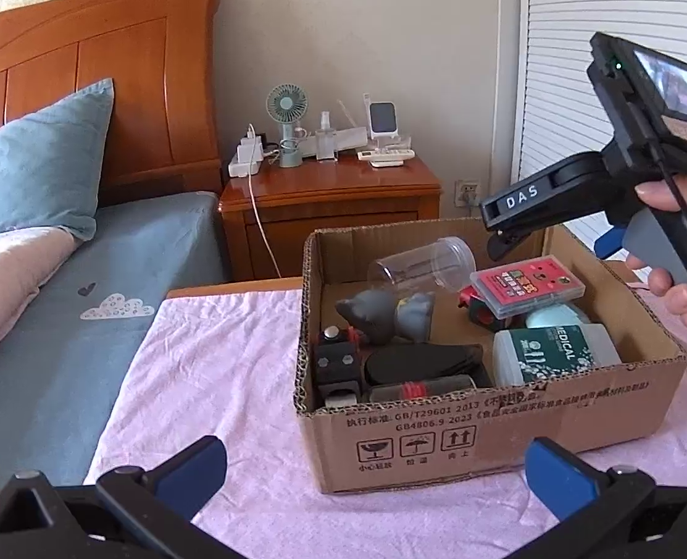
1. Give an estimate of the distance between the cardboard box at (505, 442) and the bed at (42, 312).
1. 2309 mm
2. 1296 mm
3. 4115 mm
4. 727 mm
4.
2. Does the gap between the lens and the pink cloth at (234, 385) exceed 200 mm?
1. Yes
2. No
1.
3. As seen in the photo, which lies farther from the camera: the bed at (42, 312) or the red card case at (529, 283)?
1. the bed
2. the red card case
1.
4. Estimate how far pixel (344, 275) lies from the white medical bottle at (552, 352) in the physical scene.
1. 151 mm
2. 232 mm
2.
